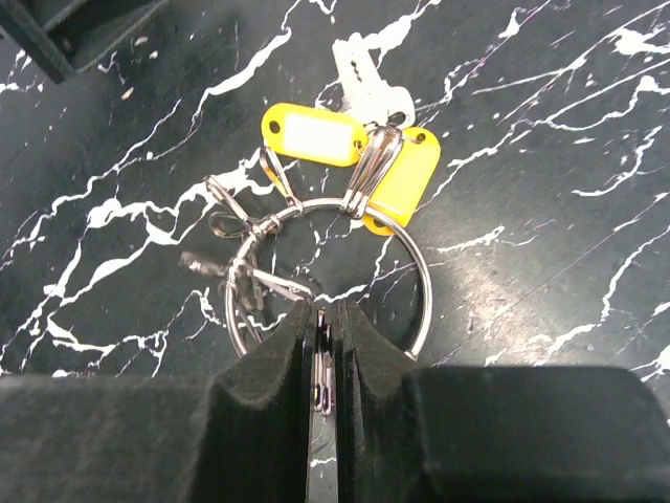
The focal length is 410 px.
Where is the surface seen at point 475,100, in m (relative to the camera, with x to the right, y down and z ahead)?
(0.060, -0.066, 0.174)

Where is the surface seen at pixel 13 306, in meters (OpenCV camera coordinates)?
(-0.171, 0.027, 0.216)

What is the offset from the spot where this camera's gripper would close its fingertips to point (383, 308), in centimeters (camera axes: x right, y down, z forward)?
(2.8, 0.6, 2.6)

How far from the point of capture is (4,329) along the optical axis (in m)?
0.216

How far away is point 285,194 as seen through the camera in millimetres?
187

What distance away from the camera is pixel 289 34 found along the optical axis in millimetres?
195

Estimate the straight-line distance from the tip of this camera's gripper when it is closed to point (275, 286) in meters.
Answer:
0.040

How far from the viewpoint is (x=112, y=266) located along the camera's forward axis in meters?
0.205

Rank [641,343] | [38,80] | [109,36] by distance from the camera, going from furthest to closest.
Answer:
[38,80], [109,36], [641,343]

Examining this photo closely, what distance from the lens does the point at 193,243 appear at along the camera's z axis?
19.6 centimetres

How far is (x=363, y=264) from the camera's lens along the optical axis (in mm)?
178

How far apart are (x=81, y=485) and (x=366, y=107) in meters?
0.178

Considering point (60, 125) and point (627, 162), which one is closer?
point (627, 162)

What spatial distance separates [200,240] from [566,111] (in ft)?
0.555

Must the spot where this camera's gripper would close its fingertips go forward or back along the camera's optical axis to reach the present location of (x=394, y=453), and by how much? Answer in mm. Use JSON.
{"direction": "back", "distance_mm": 97}

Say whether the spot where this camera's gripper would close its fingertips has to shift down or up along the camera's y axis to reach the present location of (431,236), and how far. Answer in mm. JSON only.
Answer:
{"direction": "up", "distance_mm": 25}

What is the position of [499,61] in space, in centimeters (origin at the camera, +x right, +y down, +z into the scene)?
(7.0, -8.2, 17.3)

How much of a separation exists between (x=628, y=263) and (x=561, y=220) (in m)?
0.029

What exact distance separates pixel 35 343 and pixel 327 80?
19.9cm

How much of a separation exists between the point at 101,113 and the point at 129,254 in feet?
0.253

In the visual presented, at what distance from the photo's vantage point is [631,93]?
0.162 m

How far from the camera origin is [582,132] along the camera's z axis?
164 millimetres

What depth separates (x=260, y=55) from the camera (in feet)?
0.647

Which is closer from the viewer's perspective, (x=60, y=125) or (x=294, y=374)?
(x=294, y=374)

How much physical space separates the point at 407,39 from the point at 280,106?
0.064 meters

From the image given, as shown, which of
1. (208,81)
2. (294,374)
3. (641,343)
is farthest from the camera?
(208,81)

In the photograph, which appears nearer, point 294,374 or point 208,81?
point 294,374
